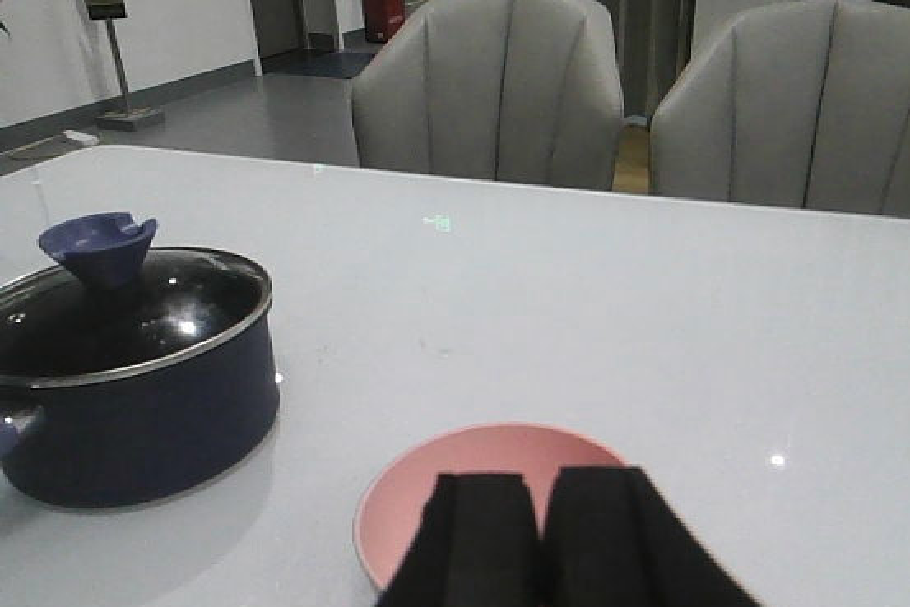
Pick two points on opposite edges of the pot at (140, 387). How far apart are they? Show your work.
Actual span ≈ 15.7 cm
Edge pixels: (139, 224), (139, 502)
Span in pixels = 502 − 224 = 278 px
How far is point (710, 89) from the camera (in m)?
1.237
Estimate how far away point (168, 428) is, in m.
0.434
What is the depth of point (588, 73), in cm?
130.5
